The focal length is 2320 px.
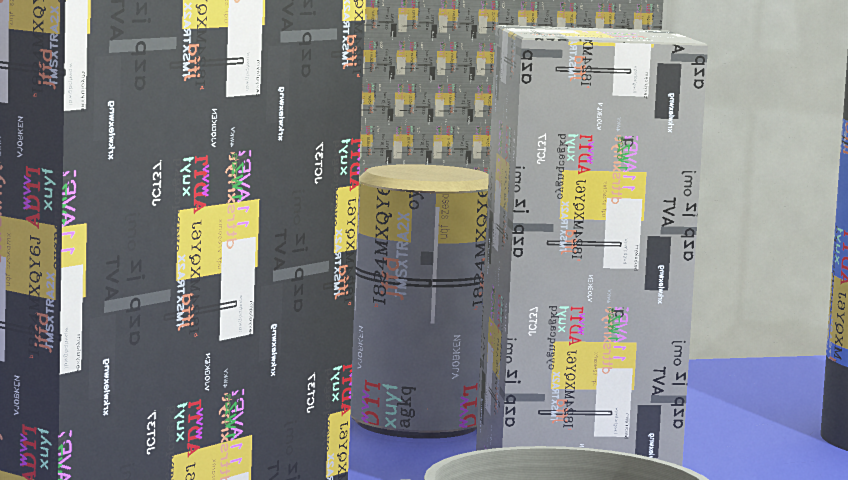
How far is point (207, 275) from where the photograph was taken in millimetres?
903

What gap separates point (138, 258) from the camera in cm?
87.0

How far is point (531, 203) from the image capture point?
946 millimetres

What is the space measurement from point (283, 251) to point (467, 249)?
6.23 inches

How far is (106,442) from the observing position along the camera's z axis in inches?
34.21

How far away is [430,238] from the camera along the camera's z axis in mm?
1069

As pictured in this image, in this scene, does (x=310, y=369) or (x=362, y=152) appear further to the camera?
(x=362, y=152)

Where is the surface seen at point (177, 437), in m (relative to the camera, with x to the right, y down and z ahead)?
(-0.096, 0.077, 0.901)

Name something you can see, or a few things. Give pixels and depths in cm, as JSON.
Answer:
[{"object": "can", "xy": [418, 300], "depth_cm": 107.4}]

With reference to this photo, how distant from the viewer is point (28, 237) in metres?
0.85

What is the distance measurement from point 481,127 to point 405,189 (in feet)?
10.06

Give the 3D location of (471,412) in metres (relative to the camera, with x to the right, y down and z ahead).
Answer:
(0.022, 0.081, 1.094)

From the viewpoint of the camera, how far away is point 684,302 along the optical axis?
0.96m

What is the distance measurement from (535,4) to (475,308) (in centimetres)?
307.1

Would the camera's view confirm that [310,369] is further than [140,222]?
Yes

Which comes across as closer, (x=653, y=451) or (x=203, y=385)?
(x=203, y=385)

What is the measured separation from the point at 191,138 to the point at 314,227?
0.286 feet

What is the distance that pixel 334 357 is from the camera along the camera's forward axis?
0.97 meters
